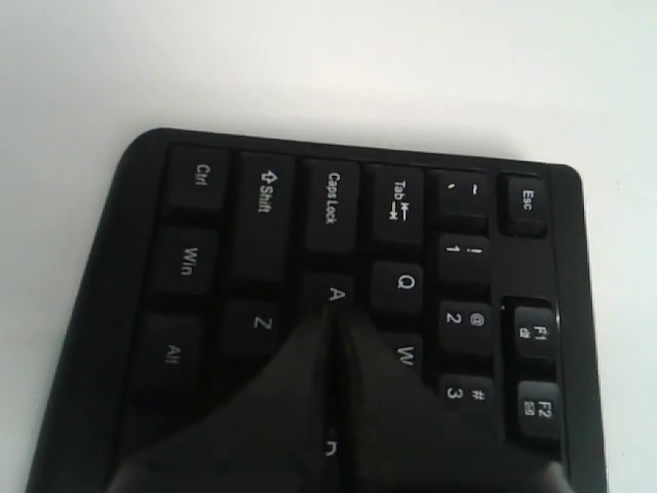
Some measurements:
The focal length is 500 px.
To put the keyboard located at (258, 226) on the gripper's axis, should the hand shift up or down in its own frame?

up

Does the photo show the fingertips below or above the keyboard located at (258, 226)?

below

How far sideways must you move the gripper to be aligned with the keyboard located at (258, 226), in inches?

left by 0.8 in

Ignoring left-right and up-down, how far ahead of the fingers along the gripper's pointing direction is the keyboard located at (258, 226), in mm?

~30 mm

